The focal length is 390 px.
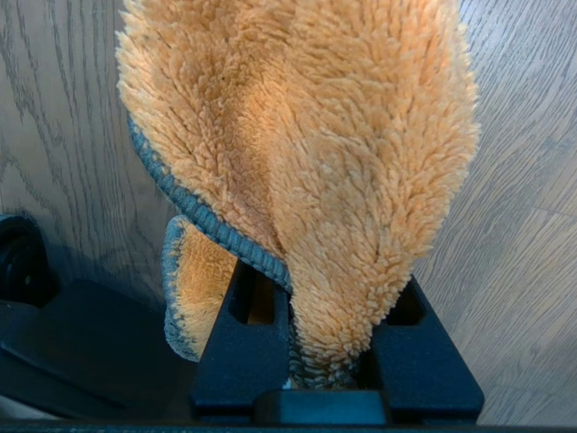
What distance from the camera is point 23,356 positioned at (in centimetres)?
33.8

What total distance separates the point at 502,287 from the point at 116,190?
53.5 centimetres

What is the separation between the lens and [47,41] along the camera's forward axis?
0.38 metres

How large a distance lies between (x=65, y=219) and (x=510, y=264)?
593 mm

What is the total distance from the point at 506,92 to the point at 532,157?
0.297ft

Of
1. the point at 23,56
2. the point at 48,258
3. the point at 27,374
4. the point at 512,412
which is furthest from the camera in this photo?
the point at 512,412

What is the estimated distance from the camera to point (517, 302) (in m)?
0.56

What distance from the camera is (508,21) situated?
1.245 feet

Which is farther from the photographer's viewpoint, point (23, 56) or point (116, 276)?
point (116, 276)

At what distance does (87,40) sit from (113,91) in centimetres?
5.2

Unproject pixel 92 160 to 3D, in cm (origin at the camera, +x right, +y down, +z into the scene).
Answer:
(-23.0, -6.6, 44.5)

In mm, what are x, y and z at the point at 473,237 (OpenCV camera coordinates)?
(243, 28, 511)

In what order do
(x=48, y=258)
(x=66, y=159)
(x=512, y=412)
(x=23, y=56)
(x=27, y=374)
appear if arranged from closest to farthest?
1. (x=27, y=374)
2. (x=23, y=56)
3. (x=66, y=159)
4. (x=48, y=258)
5. (x=512, y=412)

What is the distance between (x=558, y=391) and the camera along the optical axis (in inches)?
25.21

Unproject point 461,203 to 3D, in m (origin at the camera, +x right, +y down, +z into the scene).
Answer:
(0.215, -0.017, 0.483)

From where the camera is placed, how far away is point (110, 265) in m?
0.52

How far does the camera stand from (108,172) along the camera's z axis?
1.486 feet

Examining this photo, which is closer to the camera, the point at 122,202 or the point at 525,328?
the point at 122,202

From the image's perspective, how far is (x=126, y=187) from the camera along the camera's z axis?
18.21 inches

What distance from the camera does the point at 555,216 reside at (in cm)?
48.4

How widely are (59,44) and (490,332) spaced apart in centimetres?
67.7

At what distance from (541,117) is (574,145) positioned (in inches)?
2.21
